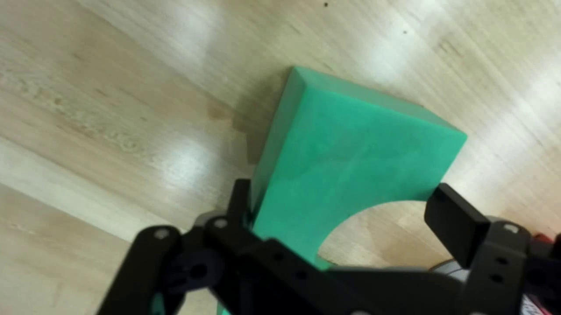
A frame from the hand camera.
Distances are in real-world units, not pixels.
From the spot at (149,148), how far is the spot at (476,189)?
=> It comes to 7.6 inches.
How much farther into the scene does the spot at (445,269) lie than the spot at (149,148)?
=> Looks like 2.1 inches.
How far is the spot at (37,226) to the spot at (445,269)?
=> Close to 10.1 inches.
Along the camera's depth axis, how much farther is the spot at (418,252) than the spot at (299,228)?
=> 2.9 inches farther.
Please tell me the depth of the spot at (37,226) as seen from the camera.
=> About 7.2 inches.
Guess how far the spot at (476,189) is from the lens.
=> About 7.8 inches.
